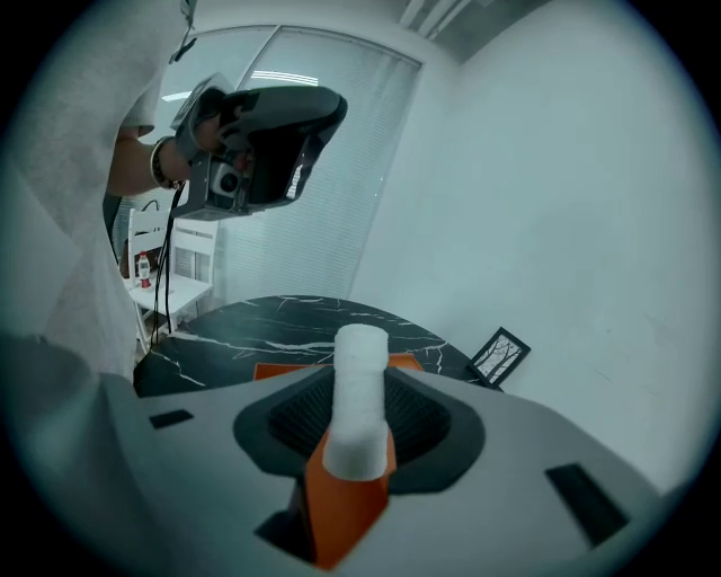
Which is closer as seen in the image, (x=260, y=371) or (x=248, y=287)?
(x=260, y=371)

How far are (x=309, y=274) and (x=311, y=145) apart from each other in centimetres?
100.0

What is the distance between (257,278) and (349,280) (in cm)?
62.8

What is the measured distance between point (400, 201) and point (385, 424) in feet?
3.680

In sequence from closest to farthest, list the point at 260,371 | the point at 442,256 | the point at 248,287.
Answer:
the point at 260,371, the point at 442,256, the point at 248,287

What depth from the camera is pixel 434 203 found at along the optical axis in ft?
2.968

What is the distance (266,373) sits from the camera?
21.5 centimetres

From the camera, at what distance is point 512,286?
0.437 m

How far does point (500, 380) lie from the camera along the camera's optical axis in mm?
366

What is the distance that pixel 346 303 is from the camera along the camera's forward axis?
686 millimetres

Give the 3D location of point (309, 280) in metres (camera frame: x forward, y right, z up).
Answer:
(1.099, -0.348, 0.044)

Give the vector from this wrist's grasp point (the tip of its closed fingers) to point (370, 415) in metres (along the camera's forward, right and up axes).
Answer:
(-0.016, 0.012, -0.027)

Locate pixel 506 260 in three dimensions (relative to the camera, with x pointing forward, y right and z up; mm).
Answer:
(467, 486, 87)

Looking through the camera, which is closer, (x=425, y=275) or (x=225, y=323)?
(x=225, y=323)

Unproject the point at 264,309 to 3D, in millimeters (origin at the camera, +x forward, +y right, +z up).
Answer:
(442, -276, -64)

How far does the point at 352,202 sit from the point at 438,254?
0.589 meters

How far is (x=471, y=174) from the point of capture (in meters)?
0.650

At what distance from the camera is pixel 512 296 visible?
1.413 ft

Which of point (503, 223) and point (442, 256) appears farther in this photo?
point (442, 256)

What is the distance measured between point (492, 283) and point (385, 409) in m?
0.614

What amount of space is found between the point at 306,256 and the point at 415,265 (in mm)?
672

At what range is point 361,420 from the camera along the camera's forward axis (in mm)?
89

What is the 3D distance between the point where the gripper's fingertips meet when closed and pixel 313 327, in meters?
0.371

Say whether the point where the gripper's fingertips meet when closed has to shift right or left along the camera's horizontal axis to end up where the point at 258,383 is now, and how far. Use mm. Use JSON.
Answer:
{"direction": "left", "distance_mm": 43}

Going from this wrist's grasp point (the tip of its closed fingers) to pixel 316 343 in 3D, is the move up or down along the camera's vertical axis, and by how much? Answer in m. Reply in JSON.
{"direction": "down", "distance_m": 0.083}

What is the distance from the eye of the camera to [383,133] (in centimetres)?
83.2

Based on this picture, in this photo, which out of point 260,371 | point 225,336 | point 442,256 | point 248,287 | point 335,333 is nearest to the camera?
point 260,371
